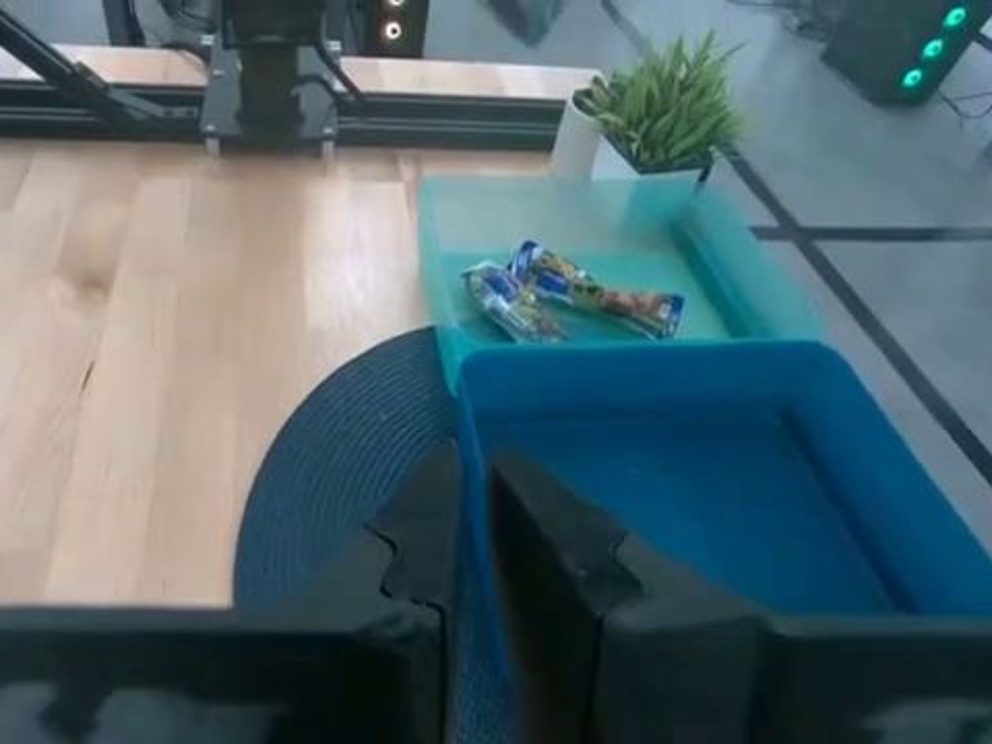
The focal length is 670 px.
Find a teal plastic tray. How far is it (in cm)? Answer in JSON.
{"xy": [654, 234], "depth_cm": 60.9}
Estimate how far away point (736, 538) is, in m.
0.42
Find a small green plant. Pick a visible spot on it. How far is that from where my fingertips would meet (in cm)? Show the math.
Where the fingertips would meet: pixel (472, 481), depth ≈ 10.9 cm
Small green plant: pixel (664, 112), depth ≈ 53.7 cm
Forward = object depth − fingertip depth = 53.7 − 10.9 = 42.8 cm
Right of the fingertips ≈ 19.7 cm
Down from the fingertips ≈ -22.5 cm
Straight-line distance = √(forward² + right² + down²) = √(42.8² + 19.7² + (-22.5)²) = 52.2 cm
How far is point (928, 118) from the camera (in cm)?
324.8
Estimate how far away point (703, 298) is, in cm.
56.5
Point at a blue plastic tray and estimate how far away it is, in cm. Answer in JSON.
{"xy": [728, 443], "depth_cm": 46.8}
